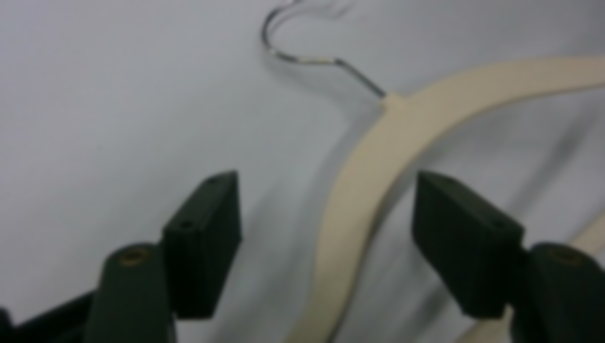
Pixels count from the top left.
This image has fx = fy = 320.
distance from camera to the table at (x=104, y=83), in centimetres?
Estimated at 14.5 cm.

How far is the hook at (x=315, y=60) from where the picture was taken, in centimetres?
I'd estimate 14.5 cm.

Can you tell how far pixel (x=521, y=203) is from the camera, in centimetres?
Close to 11.8 cm.

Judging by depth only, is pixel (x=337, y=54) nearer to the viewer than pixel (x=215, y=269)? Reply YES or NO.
NO.

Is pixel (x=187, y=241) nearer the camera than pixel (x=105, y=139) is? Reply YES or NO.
YES.

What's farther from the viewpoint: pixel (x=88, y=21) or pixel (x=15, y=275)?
Pixel (x=88, y=21), I'd say.

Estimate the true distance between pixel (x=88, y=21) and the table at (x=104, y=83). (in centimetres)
Close to 4.5 cm.

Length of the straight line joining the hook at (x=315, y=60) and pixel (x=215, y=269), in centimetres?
It's about 10.6 cm.

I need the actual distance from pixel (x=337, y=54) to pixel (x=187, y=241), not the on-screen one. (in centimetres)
Approximately 11.5 cm.

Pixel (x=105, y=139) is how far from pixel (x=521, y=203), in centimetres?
Best guess: 16.8 cm.

